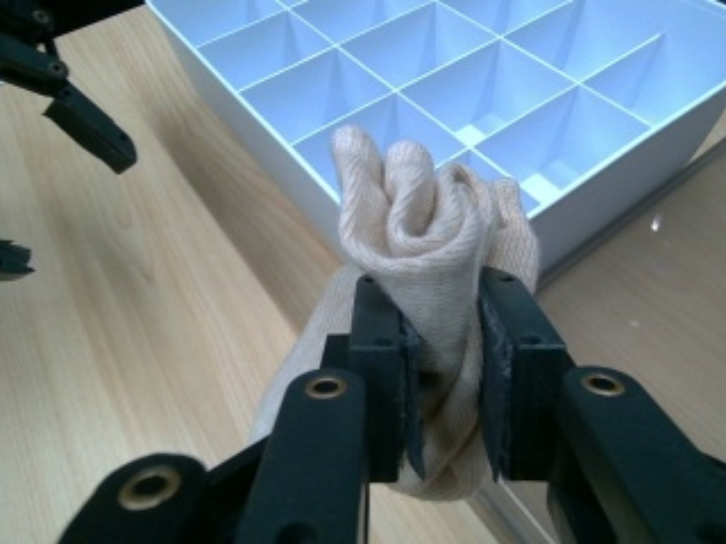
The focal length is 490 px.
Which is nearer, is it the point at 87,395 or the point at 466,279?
the point at 466,279

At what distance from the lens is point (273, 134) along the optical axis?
0.229 meters

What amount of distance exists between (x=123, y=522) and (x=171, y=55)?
1.501 feet

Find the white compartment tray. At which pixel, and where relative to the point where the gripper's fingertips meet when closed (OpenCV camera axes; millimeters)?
(640, 159), offset (112, -58, 107)

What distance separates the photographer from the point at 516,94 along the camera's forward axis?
30.7 centimetres

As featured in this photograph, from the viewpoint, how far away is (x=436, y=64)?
0.355 meters

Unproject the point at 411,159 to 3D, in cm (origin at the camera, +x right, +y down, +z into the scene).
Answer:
(0.9, -2.0, 8.9)

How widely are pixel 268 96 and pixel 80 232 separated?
14.9 centimetres

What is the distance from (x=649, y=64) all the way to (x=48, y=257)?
15.40 inches

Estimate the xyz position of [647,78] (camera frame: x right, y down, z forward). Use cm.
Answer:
(18.2, -12.4, 30.2)

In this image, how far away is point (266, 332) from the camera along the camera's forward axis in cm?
26.5

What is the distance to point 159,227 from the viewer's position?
31.8 cm

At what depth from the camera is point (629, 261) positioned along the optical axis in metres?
0.258

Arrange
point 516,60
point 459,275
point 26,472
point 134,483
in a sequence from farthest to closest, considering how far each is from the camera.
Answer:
point 516,60, point 26,472, point 459,275, point 134,483

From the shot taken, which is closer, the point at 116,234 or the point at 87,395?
the point at 87,395

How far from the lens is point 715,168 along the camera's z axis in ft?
0.935

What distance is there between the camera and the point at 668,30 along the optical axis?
277 mm

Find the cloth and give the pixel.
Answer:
[429, 227]

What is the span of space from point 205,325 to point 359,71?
0.172 metres
